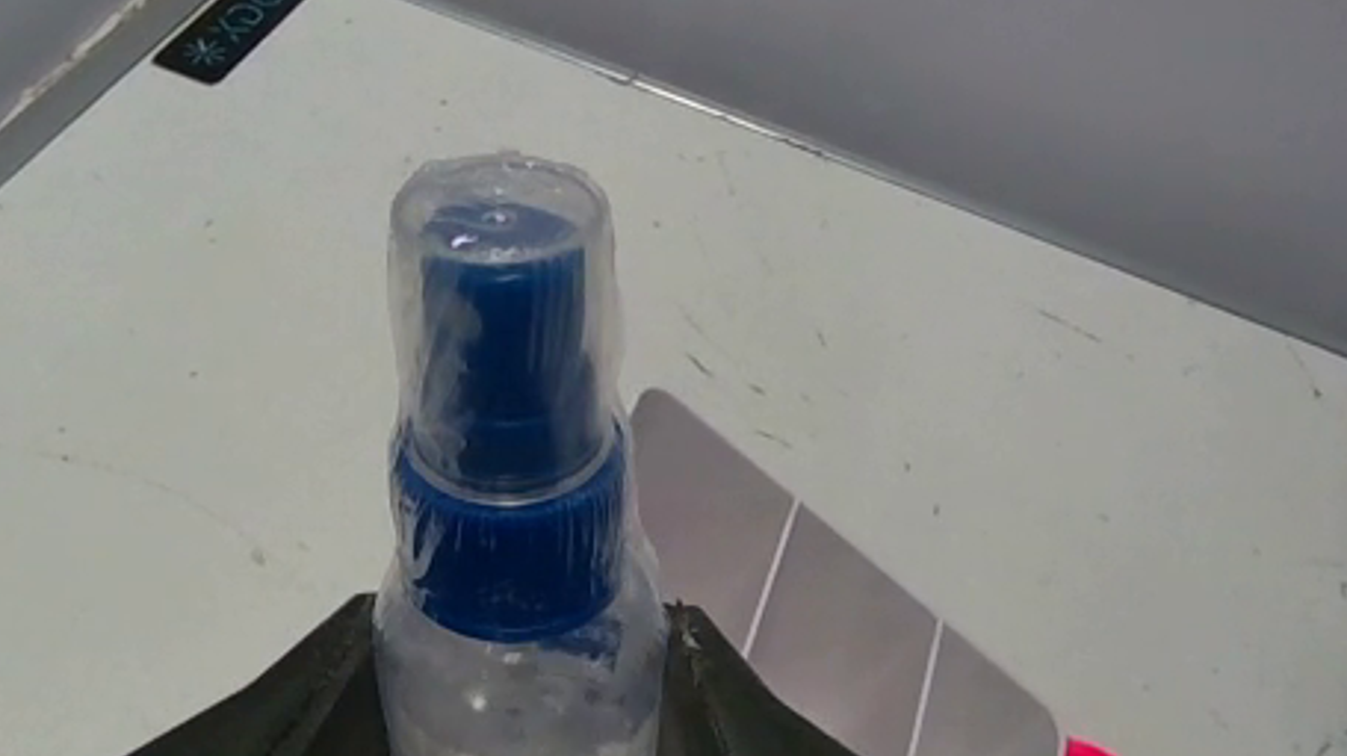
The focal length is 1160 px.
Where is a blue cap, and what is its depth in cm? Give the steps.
Position in the image: (509, 444)
Opposite edges: (505, 157), (511, 639)
Size in pixels = √((511 − 505)² + (639 − 157)²) = 482 px
Actual size ≈ 4.6 cm
Depth = focal length × actual size ÷ size in pixels = 1160 × 4.6 ÷ 482 = 11.1 cm
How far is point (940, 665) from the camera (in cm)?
33.1
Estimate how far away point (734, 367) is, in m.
0.48
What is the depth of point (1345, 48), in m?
0.51
